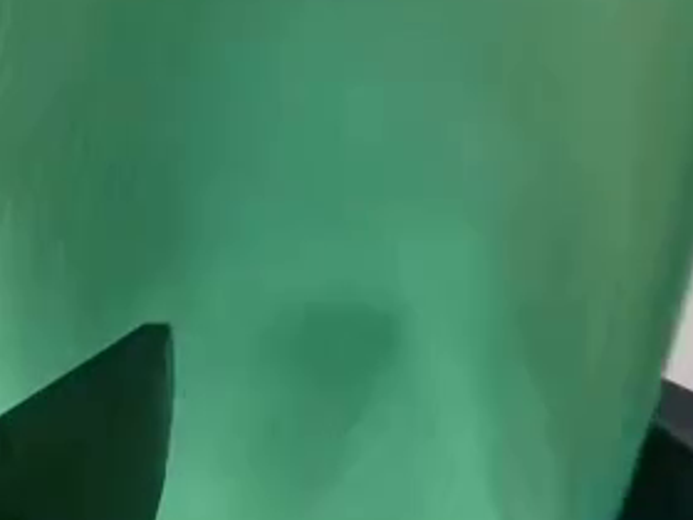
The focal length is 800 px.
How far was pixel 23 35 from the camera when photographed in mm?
185

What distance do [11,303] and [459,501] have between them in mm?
111

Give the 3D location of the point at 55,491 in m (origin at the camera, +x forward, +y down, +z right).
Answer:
(0.063, 0.018, -0.023)

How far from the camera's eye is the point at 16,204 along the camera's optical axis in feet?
0.61

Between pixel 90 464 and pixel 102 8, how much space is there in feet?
0.47

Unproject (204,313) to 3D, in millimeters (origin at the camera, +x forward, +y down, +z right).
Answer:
(184, 12, -33)

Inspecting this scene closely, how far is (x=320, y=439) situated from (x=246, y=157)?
66 mm

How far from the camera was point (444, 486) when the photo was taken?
0.579 ft

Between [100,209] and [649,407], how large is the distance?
5.45 inches

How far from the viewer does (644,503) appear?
80mm

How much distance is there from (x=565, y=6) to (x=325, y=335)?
94 mm

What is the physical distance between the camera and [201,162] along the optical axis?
186 millimetres

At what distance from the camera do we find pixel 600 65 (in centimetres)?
19.0

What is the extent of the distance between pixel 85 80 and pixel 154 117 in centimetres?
1.9

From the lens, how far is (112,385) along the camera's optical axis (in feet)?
0.27

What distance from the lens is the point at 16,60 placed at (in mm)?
185

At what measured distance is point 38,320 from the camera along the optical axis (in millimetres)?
185

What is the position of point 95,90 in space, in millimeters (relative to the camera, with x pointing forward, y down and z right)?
(186, -41, -60)
